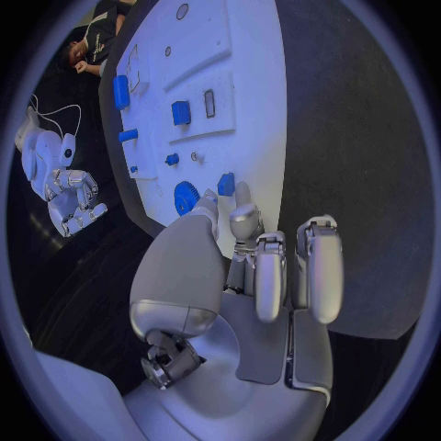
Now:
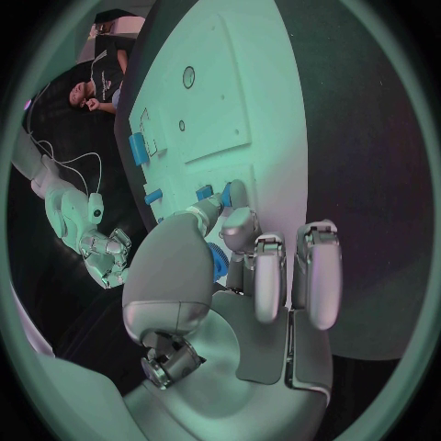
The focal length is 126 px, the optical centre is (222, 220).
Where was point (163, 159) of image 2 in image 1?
[145, 96]
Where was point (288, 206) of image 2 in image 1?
[271, 114]
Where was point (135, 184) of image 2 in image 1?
[113, 142]
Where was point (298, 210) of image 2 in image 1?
[282, 118]
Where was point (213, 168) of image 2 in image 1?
[193, 84]
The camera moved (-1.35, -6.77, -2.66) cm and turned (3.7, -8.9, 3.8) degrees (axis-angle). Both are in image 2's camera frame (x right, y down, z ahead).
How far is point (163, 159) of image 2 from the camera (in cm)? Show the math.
Same point in image 1: (145, 96)
Lens distortion: too large to triangulate
Depth by eye ≈ 21.9 cm
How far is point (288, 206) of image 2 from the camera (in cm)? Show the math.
Same point in image 1: (271, 114)
Lens distortion: too large to triangulate
Depth by eye ≈ 12.3 cm
